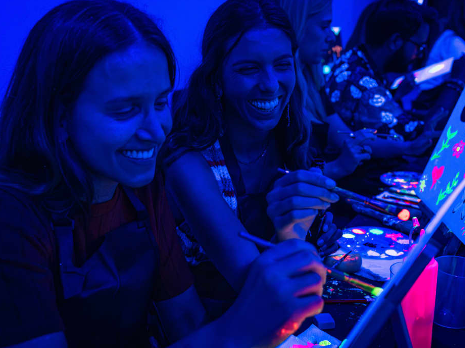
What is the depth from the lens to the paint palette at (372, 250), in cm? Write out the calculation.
Edges: (335, 253), (407, 252)
True size across the view ~ 21.0 cm
Size in the image = sqrt((407 - 335)**2 + (253 - 252)**2) = 72 px
Focal length ~ 460 px
Depth = focal length * true size / size in the image = 460 * 21.0 / 72 = 134.2 cm
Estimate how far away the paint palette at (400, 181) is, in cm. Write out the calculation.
Edges: (380, 177), (419, 181)
True size across the view ~ 16.9 cm
Size in the image = sqrt((419 - 380)**2 + (181 - 177)**2) = 39 px
Depth = focal length * true size / size in the image = 460 * 16.9 / 39 = 199.3 cm
